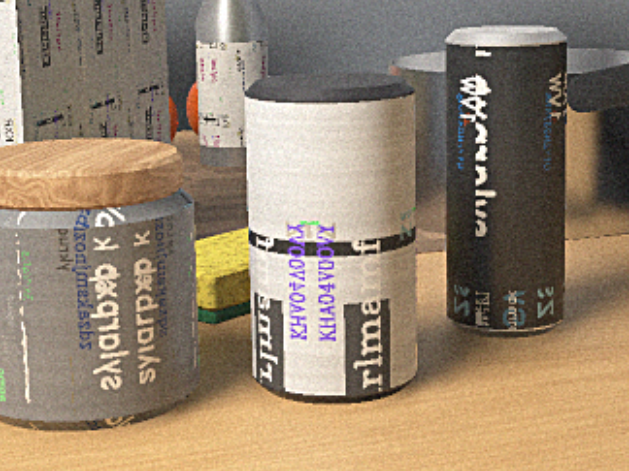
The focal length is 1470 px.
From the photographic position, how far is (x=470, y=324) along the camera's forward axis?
2.132 feet

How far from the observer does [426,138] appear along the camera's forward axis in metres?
0.85

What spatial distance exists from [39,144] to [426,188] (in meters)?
0.33

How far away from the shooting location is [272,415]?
1.817 feet

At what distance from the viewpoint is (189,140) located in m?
1.25

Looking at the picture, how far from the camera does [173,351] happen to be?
0.55 m

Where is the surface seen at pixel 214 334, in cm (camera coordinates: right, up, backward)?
(-4.5, -4.5, -66.4)

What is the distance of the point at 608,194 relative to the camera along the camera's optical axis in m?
0.84

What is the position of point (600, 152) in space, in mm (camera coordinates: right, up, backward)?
(162, 47, -831)

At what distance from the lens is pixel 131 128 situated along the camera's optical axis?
0.79 metres

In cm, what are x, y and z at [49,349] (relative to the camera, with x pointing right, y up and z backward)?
(-9.5, -4.1, -52.9)

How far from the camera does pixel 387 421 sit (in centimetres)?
54.5

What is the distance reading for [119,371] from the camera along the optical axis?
1.753 feet

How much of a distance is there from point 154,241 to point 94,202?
0.03 metres
